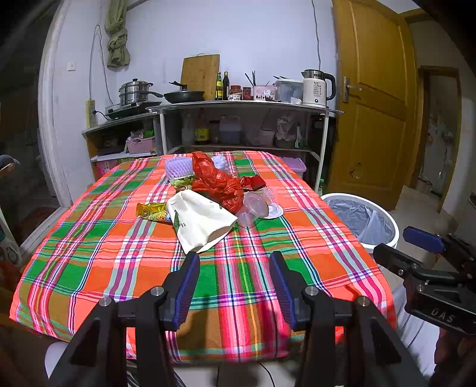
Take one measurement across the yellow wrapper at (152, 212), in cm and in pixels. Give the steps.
Physical size ≈ 3.1 cm
Edges: (152, 202), (153, 221)
Apparent size = √((153 − 152)² + (221 − 202)²) = 19 px
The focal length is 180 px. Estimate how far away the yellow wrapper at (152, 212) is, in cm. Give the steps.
Depth = focal length × physical size ÷ apparent size = 180 × 3.1 ÷ 19 = 29.4 cm
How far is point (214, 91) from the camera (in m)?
1.17
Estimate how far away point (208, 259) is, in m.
0.22
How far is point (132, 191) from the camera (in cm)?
38.5
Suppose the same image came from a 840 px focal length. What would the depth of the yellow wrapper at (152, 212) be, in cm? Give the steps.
Depth = focal length × physical size ÷ apparent size = 840 × 3.1 ÷ 19 = 137.1 cm
